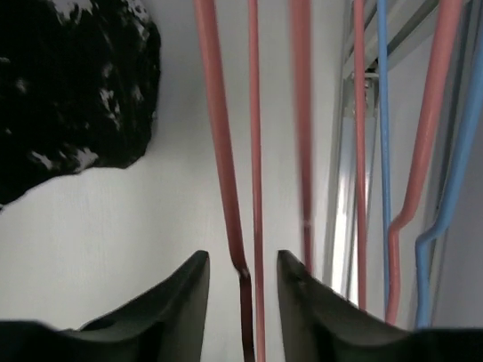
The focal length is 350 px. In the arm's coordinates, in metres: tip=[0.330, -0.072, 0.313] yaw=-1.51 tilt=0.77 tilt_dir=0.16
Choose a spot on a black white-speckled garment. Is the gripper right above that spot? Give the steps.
Black white-speckled garment: at (64, 66)
Going straight down, the gripper lands at: (268, 201)
Offset right in the picture: about -0.136 m
Offset up in the picture: about 0.109 m
Picture right, in the arm's axes = (cos(yaw), sin(yaw)) = (cos(-1.51), sin(-1.51)) = (0.061, -0.998)
Picture up, in the arm's axes = (-sin(yaw), cos(yaw)) = (0.998, 0.061)
Move = offset right * picture right + offset up * picture up = -0.136 * (0.061, -0.998) + 0.109 * (0.998, 0.061) = (0.100, 0.142) m
Goal = tip + move = (0.330, -0.072) + (0.100, 0.142) = (0.430, 0.070) m
Distance to move = sqrt(0.100^2 + 0.142^2) = 0.174 m
Lined up (within 0.02 m)? 0.174 >= 0.02, so no
